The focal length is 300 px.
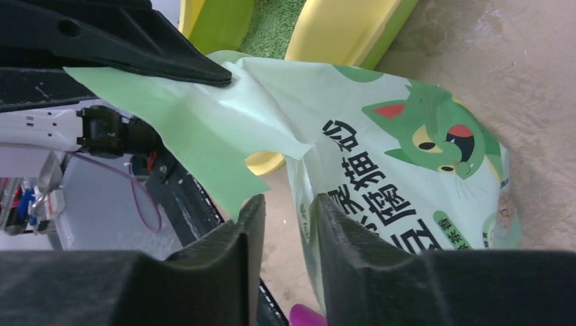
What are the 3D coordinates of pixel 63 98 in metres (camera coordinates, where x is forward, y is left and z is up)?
(0.160, 0.126, 0.038)

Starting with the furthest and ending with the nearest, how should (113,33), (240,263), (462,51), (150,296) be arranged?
(462,51)
(113,33)
(240,263)
(150,296)

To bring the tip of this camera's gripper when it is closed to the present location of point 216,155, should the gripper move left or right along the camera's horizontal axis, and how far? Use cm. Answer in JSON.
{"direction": "left", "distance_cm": 3.6}

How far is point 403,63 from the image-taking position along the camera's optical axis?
346 mm

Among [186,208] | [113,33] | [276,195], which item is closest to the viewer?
[113,33]

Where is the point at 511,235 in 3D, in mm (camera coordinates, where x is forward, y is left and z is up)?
(261, -195, -60)

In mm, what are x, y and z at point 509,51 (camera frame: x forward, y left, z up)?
(289, -214, 116)

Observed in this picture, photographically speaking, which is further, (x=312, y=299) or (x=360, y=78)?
(x=312, y=299)

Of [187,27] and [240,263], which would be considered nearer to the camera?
[240,263]

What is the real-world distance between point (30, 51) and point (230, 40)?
0.37 metres

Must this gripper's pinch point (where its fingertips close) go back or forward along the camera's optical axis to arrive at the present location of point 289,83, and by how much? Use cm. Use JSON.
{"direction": "forward", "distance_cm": 4.0}

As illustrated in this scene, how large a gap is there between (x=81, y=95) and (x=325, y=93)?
145 millimetres

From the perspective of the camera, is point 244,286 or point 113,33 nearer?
point 244,286

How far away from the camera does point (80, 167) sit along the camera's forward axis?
83.1 centimetres

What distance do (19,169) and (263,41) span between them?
38.47 inches

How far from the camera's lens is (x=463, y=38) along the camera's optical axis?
312mm

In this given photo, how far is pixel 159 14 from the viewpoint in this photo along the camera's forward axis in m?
0.19

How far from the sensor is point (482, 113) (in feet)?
0.98

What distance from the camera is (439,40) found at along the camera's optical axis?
325mm

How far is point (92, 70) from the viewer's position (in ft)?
0.51

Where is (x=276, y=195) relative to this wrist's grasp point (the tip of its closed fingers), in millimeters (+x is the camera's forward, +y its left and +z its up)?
(296, 24, -26)

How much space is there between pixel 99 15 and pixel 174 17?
437mm

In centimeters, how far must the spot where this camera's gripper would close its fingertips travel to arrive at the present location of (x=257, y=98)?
5.9

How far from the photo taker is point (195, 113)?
15.6 centimetres

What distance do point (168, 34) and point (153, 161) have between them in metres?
0.49

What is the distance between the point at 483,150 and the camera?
0.23 metres

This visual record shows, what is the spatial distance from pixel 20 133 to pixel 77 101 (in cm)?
39.0
